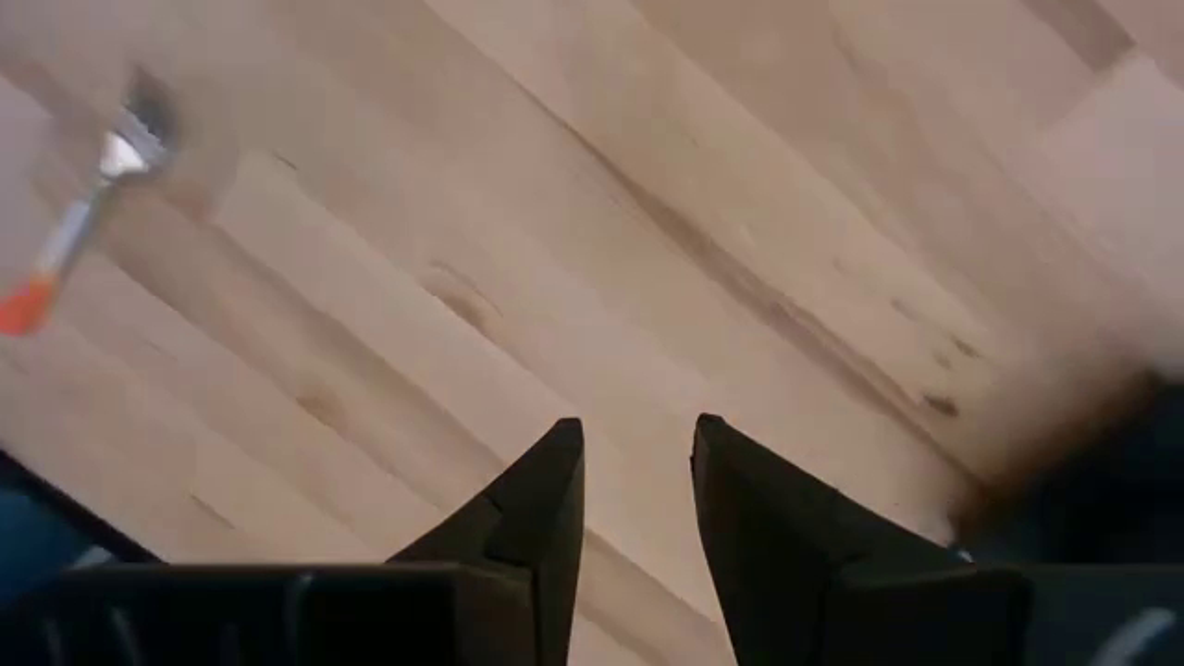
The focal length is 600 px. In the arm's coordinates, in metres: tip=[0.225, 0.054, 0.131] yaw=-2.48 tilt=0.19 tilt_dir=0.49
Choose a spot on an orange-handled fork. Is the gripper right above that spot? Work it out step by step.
Orange-handled fork: pixel (137, 145)
Spot straight below the gripper: (681, 274)
Gap right in the image ≈ -0.232 m
Gap up in the image ≈ 0.047 m
Image right, in the arm's axes = (cos(yaw), sin(yaw)) = (cos(-2.48), sin(-2.48)) = (-0.789, -0.614)
Image up, in the arm's axes = (-sin(yaw), cos(yaw)) = (0.614, -0.789)
Move = gap right × image right + gap up × image up = -0.232 × (-0.789, -0.614) + 0.047 × (0.614, -0.789) = (0.212, 0.105) m
Goal = tip + move = (0.225, 0.054) + (0.212, 0.105) = (0.437, 0.159) m
Length of the move = √(0.212² + 0.105²) = 0.237 m
Lined up (within 0.02 m)? 0.237 ≥ 0.02, so no
